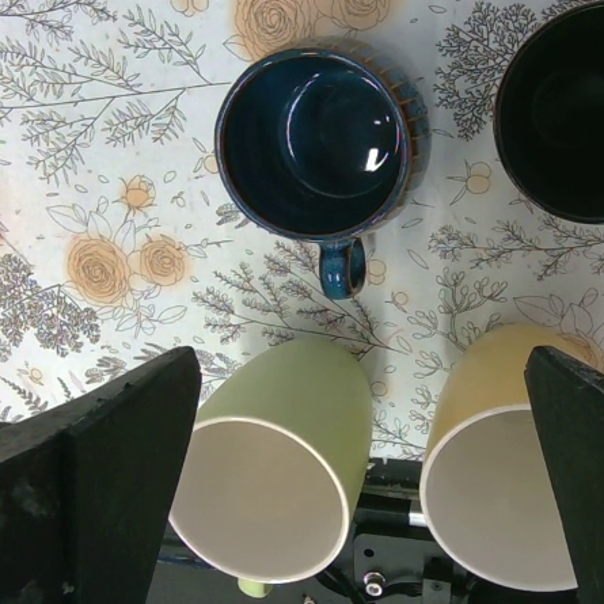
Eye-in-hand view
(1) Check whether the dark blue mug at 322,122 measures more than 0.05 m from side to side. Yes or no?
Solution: Yes
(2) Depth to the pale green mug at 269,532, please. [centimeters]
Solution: 26.2
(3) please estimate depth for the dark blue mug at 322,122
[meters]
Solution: 0.279
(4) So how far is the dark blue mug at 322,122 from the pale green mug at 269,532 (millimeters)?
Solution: 190
